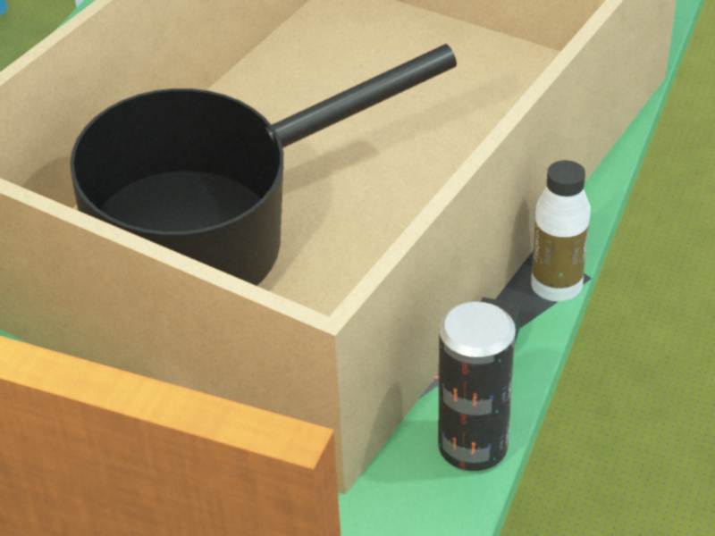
1. Distance from the can @ [475, 385] to the bottle @ [560, 233]? [mm] Tell me briefly.
About 201 millimeters, straight-line.
2. What's the camera depth reading for the bottle @ [560, 233]? [mm] Tell me briefly.
Looks like 1139 millimeters.
3. Depth to the can @ [475, 385], please. [mm] Tell me briefly.
Roughly 992 millimeters from the viewpoint.
4. Can you tell me which is farther away, the point at [648, 355] or the point at [281, 175]? Tell me briefly.
The point at [648, 355] is farther.
5. Find the depth of the point at [6, 374]. [mm] Tell me briefly.
Estimated at 566 millimeters.
